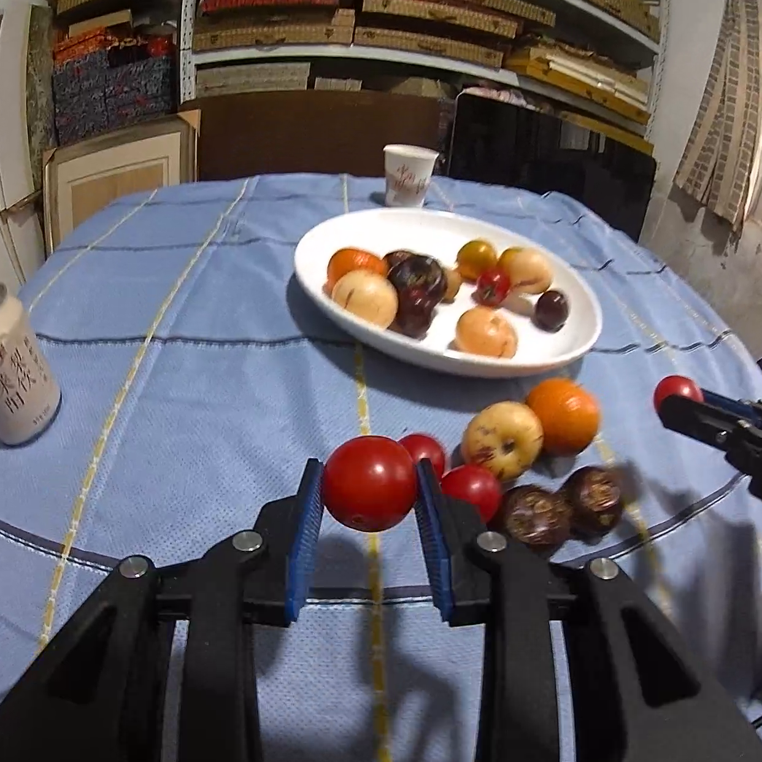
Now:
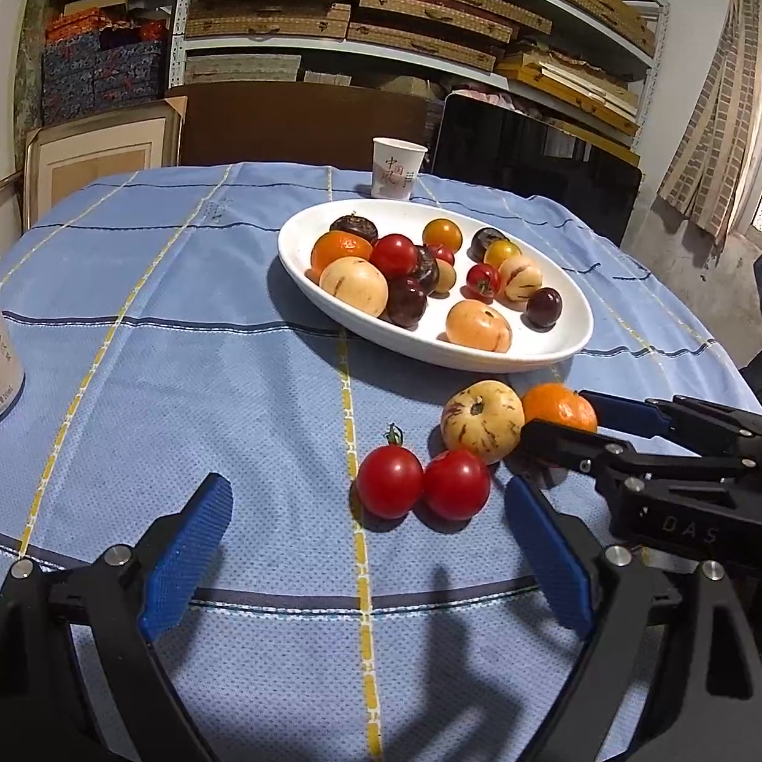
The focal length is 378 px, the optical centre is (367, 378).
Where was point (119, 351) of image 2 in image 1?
[150, 368]
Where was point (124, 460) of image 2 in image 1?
[159, 469]
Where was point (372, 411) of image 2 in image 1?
[386, 418]
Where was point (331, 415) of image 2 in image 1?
[349, 422]
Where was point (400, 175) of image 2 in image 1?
[412, 183]
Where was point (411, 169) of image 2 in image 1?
[423, 176]
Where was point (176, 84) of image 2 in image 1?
[188, 98]
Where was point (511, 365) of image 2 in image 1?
[520, 370]
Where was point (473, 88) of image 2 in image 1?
[484, 85]
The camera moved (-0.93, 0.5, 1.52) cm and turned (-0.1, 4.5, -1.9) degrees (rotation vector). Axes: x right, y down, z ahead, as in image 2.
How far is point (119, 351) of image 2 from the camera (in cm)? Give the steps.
In image 1: (150, 368)
Lens distortion: too large to triangulate
Estimated depth ≈ 20.0 cm
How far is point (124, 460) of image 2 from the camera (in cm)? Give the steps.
In image 1: (159, 469)
Lens distortion: too large to triangulate
Estimated depth ≈ 15.2 cm
